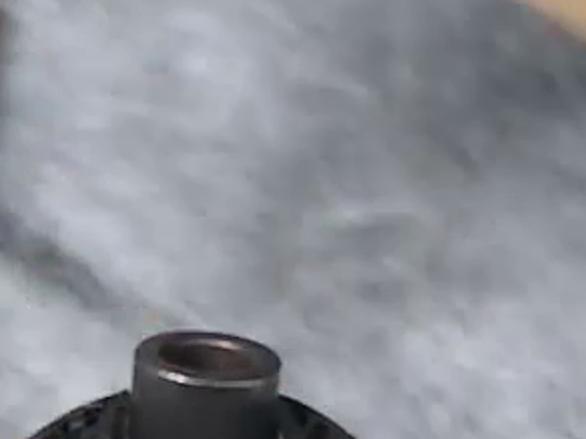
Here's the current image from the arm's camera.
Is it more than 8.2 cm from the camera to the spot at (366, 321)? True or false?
True
